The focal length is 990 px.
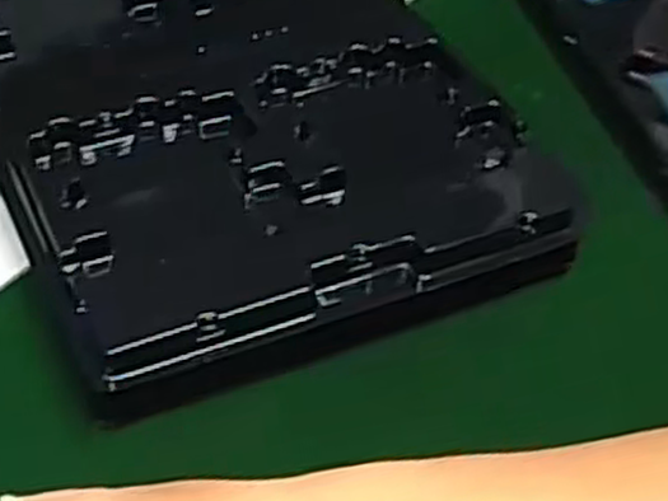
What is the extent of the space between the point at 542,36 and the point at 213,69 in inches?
7.42

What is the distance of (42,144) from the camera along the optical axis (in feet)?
1.296

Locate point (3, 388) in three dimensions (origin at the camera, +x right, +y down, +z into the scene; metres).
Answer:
(-0.132, 0.055, 0.381)

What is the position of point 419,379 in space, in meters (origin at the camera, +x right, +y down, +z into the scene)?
(0.032, 0.051, 0.406)

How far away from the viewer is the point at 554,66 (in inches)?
20.34

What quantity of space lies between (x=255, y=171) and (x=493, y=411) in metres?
0.135

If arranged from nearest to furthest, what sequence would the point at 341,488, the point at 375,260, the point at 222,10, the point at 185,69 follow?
the point at 341,488
the point at 375,260
the point at 185,69
the point at 222,10

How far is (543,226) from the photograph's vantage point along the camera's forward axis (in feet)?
1.316

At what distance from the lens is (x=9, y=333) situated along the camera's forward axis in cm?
38.1

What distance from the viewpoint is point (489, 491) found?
25.3 cm

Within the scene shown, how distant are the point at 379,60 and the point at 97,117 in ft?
0.456

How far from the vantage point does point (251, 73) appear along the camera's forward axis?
0.439m

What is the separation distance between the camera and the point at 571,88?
0.508 m

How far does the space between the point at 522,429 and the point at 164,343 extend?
0.519 ft

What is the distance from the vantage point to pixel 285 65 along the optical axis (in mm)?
443

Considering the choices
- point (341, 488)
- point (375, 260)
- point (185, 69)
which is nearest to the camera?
point (341, 488)

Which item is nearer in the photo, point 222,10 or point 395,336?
point 395,336

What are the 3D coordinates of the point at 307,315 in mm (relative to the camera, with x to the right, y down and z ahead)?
(-11, 24, 368)

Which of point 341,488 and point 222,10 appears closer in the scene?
point 341,488

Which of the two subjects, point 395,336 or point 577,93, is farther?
point 577,93

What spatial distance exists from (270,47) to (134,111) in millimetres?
75

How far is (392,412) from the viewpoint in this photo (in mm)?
406

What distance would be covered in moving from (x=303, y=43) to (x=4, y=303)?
0.599ft
